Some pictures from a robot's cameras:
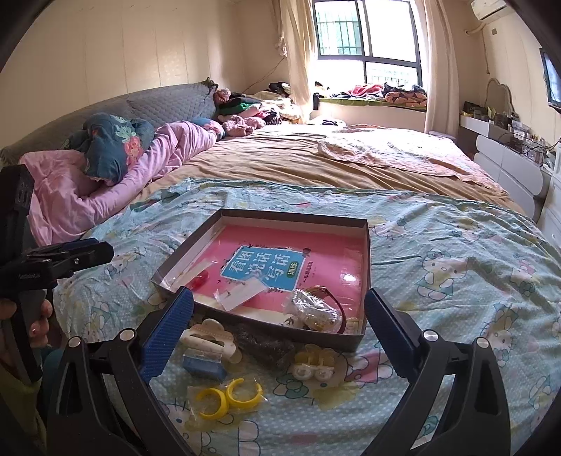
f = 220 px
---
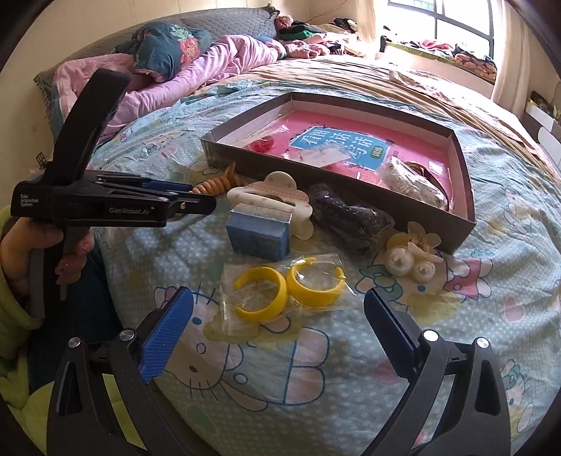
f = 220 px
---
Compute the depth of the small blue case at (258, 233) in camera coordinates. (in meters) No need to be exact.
About 0.14 m.
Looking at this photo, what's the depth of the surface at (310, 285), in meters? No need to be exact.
About 0.13 m.
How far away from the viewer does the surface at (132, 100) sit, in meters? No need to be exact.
About 0.43 m.
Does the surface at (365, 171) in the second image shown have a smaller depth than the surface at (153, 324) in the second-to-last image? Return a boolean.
False
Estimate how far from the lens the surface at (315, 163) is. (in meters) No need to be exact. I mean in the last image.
About 0.22 m.
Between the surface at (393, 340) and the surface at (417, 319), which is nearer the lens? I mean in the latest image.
The surface at (393, 340).
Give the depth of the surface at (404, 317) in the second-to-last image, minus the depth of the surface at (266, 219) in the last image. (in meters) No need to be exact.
-0.07 m.
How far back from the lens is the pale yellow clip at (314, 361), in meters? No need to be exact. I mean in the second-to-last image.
About 0.19 m.
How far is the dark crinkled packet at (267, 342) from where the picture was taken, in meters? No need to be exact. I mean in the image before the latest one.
About 0.21 m.
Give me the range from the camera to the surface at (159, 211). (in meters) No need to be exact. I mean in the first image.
About 0.58 m.
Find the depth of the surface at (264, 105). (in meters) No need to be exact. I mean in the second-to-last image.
About 1.96 m.
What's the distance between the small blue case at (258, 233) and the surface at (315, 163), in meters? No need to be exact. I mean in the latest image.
About 0.12 m.
